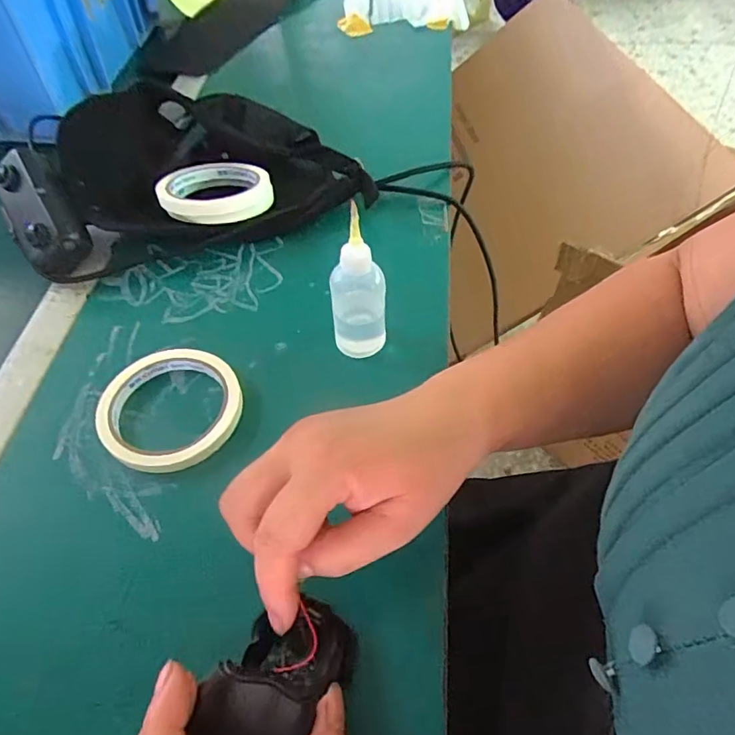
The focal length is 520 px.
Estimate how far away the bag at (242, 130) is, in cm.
47.6
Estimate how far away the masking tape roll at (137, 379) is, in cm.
35.4
